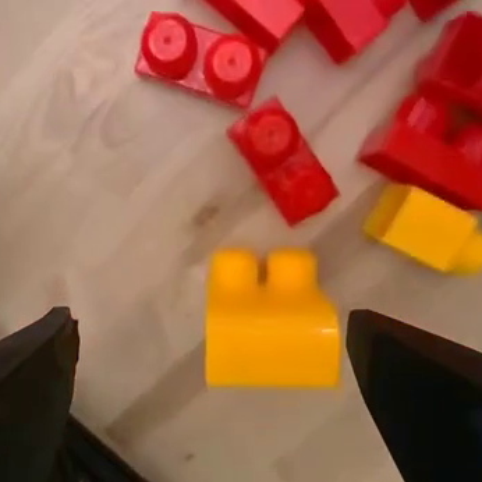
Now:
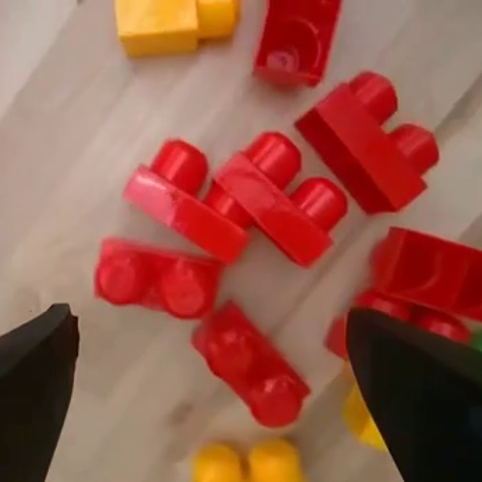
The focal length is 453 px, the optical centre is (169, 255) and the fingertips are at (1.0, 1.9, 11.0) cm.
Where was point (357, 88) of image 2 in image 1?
out of view
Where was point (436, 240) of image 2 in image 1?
out of view
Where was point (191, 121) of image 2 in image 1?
out of view
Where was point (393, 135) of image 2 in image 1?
out of view
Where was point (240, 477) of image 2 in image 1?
[256, 282]
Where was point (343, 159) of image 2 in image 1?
out of view
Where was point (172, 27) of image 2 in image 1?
out of view
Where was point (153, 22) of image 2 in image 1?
out of view
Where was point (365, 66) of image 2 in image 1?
out of view
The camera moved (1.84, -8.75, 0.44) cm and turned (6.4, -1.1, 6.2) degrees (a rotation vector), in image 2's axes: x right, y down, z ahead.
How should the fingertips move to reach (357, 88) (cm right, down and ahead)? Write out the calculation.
In image 1: out of view, so can't triangulate
Depth by eye ≈ 21.3 cm
Right of the camera = (x - centre x) × depth / focal length = (357 - 169) × 21.3 / 453 = 8.8 cm
Down from the camera = (y - centre y) × depth / focal length = (88 - 255) × 21.3 / 453 = -7.9 cm
Offset = (right, down, depth) - fingertips = (8.8, -7.9, 21.3) - (1.0, 1.9, 11.0) = (7.8, -9.8, 10.3) cm
Is that point where the fingertips would close? no
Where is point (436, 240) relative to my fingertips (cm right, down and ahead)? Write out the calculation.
In image 1: out of view, so can't triangulate
Depth by eye ≈ 20.2 cm
Right of the camera = (x - centre x) × depth / focal length = (436 - 169) × 20.2 / 453 = 11.9 cm
Down from the camera = (y - centre y) × depth / focal length = (240 - 255) × 20.2 / 453 = -0.7 cm
Offset = (right, down, depth) - fingertips = (11.9, -0.7, 20.2) - (1.0, 1.9, 11.0) = (10.9, -2.6, 9.2) cm
Is that point where the fingertips would close? no
